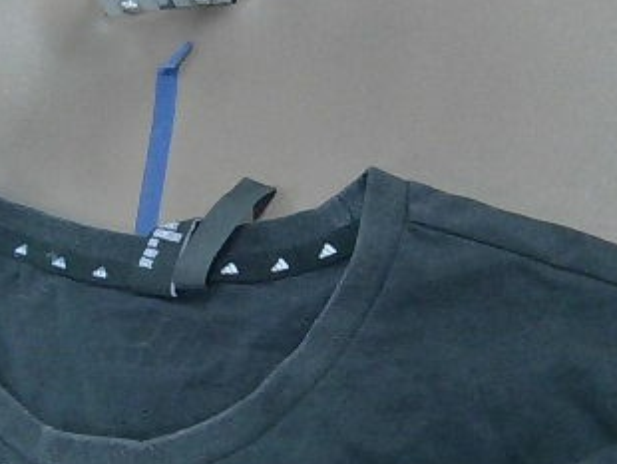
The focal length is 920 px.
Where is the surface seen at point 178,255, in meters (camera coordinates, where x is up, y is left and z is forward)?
(-0.009, 0.050, 0.354)

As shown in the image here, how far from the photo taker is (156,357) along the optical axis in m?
0.35

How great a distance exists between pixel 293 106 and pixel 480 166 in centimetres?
8.0

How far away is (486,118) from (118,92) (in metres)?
0.16

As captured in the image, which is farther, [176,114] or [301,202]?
[176,114]

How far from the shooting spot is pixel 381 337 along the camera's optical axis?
332 millimetres

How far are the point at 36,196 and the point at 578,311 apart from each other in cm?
22.7

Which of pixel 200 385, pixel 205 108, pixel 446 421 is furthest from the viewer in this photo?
pixel 205 108

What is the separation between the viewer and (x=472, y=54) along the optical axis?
37.3cm

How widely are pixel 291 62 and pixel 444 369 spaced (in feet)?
0.48

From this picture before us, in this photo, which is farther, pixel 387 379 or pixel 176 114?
pixel 176 114

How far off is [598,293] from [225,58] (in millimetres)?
180

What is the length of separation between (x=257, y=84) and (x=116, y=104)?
0.06 metres

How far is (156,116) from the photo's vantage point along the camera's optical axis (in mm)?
398

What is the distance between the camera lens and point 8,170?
16.00 inches

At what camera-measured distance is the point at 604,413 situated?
0.30 meters

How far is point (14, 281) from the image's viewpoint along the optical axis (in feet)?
1.25

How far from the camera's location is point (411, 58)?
37.9 centimetres

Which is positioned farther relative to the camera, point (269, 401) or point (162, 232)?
point (162, 232)

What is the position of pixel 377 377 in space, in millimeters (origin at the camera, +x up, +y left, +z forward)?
(-52, -24, 327)

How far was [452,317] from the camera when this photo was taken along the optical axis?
1.080 ft

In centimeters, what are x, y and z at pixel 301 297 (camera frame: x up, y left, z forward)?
(-2.5, 0.3, 34.7)

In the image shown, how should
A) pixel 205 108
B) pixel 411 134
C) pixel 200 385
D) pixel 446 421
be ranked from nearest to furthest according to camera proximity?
pixel 446 421 < pixel 200 385 < pixel 411 134 < pixel 205 108
